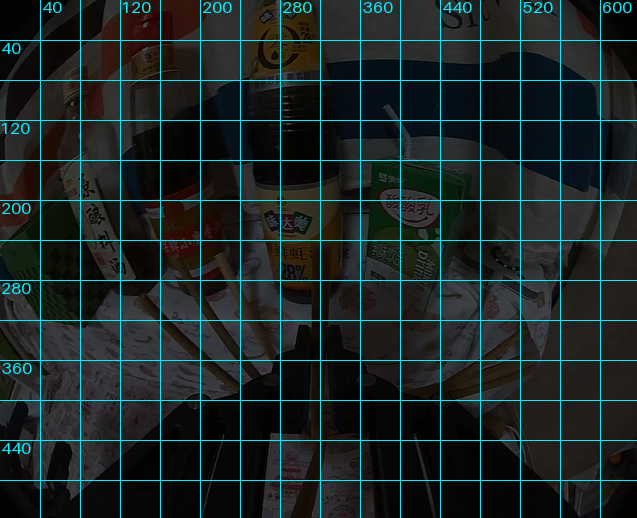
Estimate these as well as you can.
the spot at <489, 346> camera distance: 9 inches.
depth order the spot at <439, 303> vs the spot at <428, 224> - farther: The spot at <439, 303>.
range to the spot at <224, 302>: 8 inches.
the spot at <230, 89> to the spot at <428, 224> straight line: 7 inches.
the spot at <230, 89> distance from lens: 5 inches.
